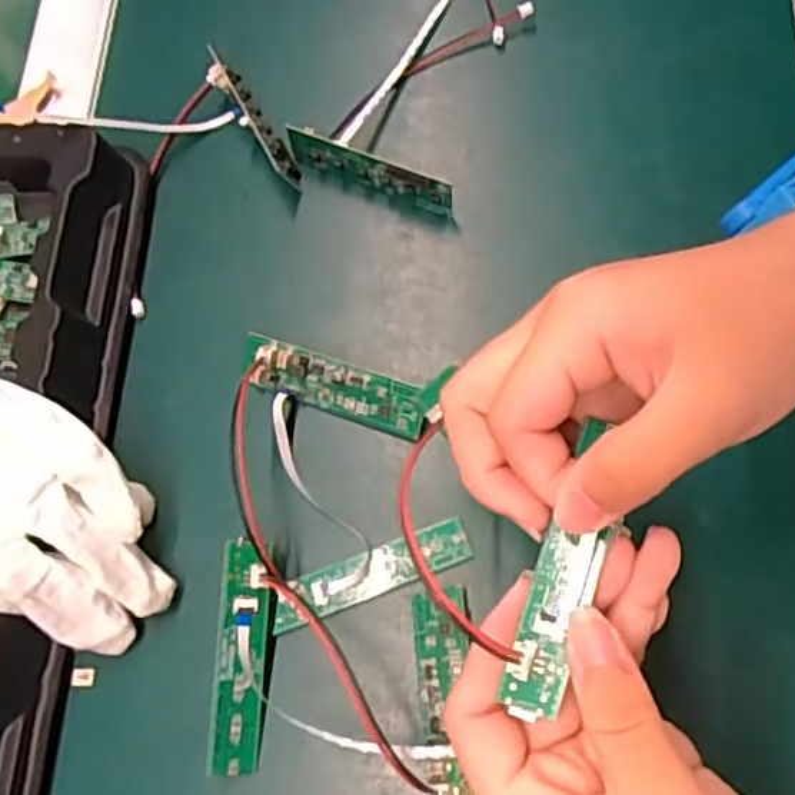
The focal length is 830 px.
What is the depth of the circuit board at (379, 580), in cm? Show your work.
Opposite edges: (275, 612), (466, 535)
Actual size ≈ 8.0 cm
Size in pixels = sqrt((466 - 275)^2 + (612 - 535)^2) = 206 px
Depth = focal length * actual size / size in pixels = 830 * 8.0 / 206 = 32.2 cm
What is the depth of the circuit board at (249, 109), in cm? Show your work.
Opposite edges: (209, 52), (300, 181)
Actual size ≈ 7.5 cm
Size in pixels = sqrt((300 - 209)^2 + (181 - 52)^2) = 158 px
Depth = focal length * actual size / size in pixels = 830 * 7.5 / 158 = 39.4 cm
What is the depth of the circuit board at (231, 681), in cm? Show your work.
Opposite edges: (249, 540), (229, 775)
Actual size ≈ 8.7 cm
Size in pixels = sqrt((249 - 229)^2 + (775 - 540)^2) = 236 px
Depth = focal length * actual size / size in pixels = 830 * 8.7 / 236 = 30.6 cm
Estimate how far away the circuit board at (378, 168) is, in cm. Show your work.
Opposite edges: (288, 141), (452, 202)
Actual size ≈ 8.0 cm
Size in pixels = sqrt((452 - 288)^2 + (202 - 141)^2) = 175 px
Depth = focal length * actual size / size in pixels = 830 * 8.0 / 175 = 37.9 cm
